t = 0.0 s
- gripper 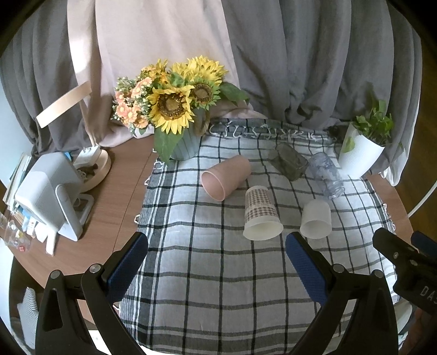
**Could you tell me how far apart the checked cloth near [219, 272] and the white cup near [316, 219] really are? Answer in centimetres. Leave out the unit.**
20.8

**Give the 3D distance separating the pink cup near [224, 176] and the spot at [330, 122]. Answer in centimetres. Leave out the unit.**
50.4

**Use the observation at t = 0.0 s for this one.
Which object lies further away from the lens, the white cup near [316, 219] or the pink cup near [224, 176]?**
pink cup

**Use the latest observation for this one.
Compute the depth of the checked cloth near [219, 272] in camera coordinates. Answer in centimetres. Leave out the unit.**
28.0

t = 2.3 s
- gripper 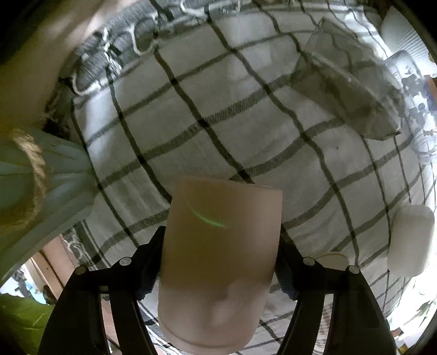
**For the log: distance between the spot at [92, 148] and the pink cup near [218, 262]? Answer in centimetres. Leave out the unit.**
15.6

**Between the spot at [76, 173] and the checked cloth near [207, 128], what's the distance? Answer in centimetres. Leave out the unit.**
12.3

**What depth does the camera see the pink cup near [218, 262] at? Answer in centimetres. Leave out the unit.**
7.9

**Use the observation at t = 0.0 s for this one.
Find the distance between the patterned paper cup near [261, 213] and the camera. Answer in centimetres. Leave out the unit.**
28.5

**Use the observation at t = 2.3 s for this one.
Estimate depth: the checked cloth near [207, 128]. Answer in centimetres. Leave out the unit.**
12.0

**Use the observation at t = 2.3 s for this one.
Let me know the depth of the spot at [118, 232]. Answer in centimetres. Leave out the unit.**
13.8

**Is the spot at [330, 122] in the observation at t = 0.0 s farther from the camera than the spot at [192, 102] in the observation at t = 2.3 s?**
Yes

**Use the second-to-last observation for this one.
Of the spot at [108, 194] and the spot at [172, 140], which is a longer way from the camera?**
spot at [108, 194]

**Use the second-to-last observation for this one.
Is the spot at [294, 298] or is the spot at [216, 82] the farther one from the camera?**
spot at [216, 82]

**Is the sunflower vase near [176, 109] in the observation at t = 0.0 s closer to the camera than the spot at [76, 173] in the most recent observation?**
No

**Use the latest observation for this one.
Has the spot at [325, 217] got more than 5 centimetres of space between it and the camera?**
Yes

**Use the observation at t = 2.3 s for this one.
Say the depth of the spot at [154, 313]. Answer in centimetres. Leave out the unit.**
14.5

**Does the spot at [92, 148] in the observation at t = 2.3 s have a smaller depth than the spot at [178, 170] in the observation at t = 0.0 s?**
Yes

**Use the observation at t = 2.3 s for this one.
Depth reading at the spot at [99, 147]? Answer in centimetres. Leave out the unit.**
13.2

